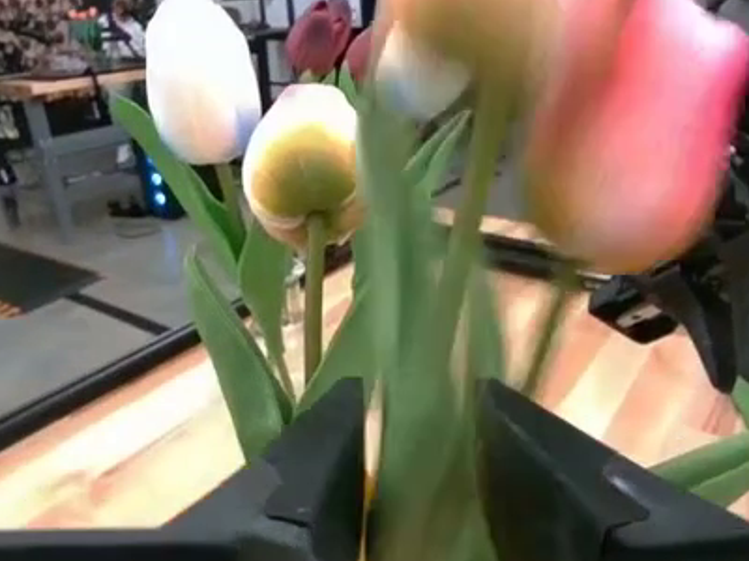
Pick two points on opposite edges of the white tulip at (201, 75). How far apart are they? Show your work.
Physical size ≈ 3.0 cm
Endpoints: (146, 89), (250, 63)
Size in pixels = √((250 - 146)² + (89 - 63)²) = 107 px
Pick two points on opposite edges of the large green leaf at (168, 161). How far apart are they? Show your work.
Physical size ≈ 6.3 cm
Endpoints: (120, 95), (239, 256)
Size in pixels = √((239 - 120)² + (256 - 95)²) = 200 px
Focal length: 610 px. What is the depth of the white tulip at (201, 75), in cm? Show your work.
Distance from the camera = focal length × physical size / size in pixels = 610 × 3.0 / 107 = 17.1 cm
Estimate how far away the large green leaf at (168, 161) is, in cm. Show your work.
Distance from the camera = focal length × physical size / size in pixels = 610 × 6.3 / 200 = 19.2 cm
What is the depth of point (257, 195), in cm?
14.4
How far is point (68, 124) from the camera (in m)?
3.36
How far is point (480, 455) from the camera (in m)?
0.10
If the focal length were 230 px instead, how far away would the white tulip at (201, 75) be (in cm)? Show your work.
Distance from the camera = focal length × physical size / size in pixels = 230 × 3.0 / 107 = 6.4 cm
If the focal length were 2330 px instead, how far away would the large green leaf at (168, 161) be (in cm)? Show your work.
Distance from the camera = focal length × physical size / size in pixels = 2330 × 6.3 / 200 = 73.4 cm
